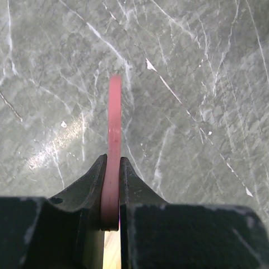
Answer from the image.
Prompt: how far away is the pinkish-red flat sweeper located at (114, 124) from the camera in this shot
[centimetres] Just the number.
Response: 16.9

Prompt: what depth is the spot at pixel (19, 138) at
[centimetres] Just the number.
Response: 34.6

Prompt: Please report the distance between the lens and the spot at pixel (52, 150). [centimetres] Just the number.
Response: 35.7

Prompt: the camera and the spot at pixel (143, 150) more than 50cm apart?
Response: no

